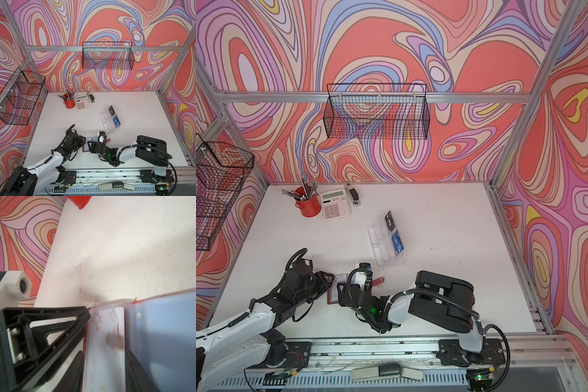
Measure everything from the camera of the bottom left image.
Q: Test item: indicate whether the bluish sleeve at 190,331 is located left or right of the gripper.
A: Looks like right.
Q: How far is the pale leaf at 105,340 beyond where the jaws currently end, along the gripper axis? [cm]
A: Looks like 2.7 cm.
